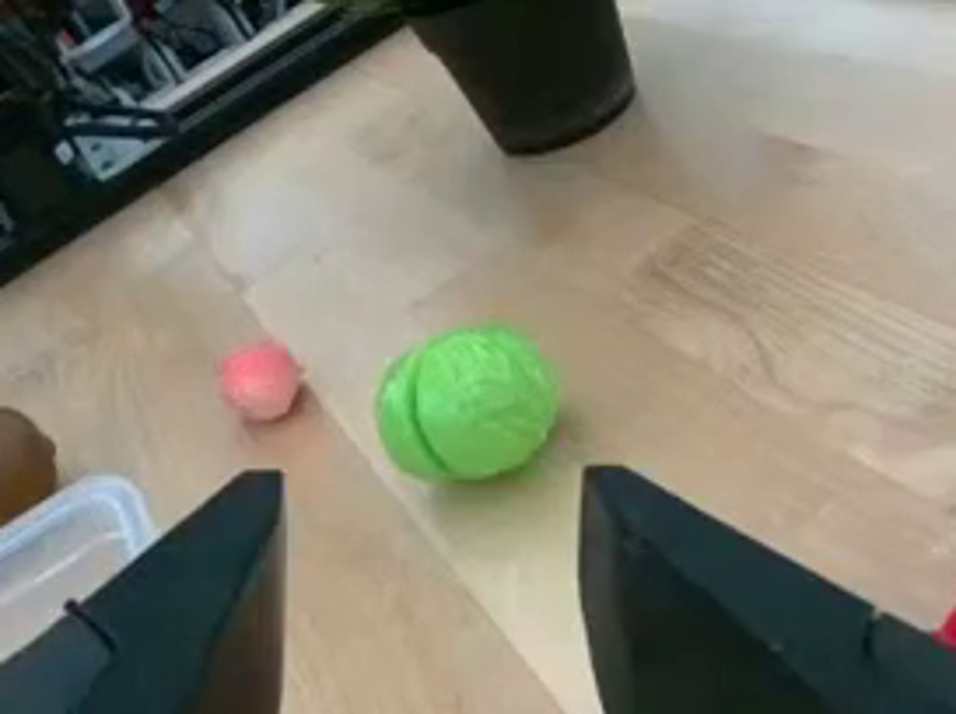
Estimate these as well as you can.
Does the green ball surpass 0.099 m in width?
no

Say the depth of the green ball. Measure in meters.
0.31 m

